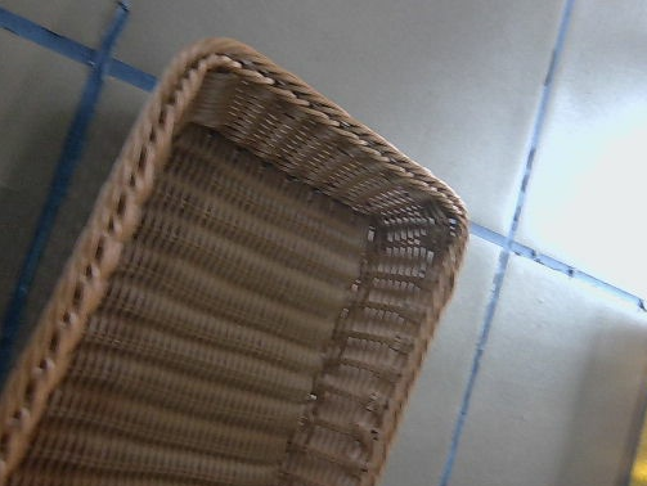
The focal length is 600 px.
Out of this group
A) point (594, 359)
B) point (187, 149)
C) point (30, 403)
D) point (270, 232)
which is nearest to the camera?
point (30, 403)

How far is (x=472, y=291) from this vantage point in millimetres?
546

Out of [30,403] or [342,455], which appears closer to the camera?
[30,403]

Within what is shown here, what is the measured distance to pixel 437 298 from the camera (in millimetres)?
420

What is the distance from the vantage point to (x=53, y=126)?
313mm

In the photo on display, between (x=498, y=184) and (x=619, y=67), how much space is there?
24.6cm

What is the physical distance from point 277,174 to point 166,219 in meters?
0.083

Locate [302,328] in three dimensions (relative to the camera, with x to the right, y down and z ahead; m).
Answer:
(-0.014, 0.060, 0.422)

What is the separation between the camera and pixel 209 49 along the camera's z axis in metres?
0.295

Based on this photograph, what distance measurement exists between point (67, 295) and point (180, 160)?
0.118 metres

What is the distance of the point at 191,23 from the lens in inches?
14.11

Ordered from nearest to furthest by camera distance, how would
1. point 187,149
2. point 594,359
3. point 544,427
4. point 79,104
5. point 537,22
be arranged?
point 79,104
point 187,149
point 537,22
point 544,427
point 594,359

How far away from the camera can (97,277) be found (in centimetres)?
27.2

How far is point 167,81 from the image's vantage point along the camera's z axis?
11.33 inches

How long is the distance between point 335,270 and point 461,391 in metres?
0.202

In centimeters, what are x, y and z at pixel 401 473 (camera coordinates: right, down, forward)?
(6.7, 19.7, 51.1)

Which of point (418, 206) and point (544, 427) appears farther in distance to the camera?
point (544, 427)

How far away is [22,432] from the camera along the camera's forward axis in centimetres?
25.7

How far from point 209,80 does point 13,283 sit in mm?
144

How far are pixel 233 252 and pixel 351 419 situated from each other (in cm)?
14.0

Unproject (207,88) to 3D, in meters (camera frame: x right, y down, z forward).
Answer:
(-0.062, -0.083, 0.321)

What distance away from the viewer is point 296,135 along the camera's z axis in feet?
1.187
